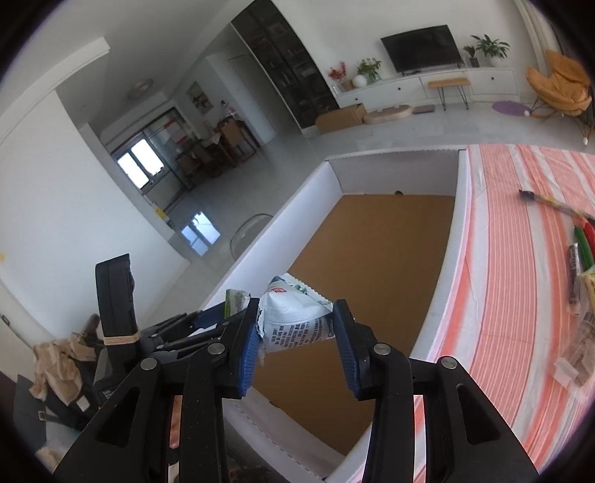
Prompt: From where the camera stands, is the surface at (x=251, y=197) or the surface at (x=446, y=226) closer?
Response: surface at (x=446, y=226)

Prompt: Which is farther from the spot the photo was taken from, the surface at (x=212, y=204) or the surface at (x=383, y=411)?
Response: surface at (x=212, y=204)

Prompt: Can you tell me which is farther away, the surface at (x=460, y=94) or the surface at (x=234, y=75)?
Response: surface at (x=234, y=75)

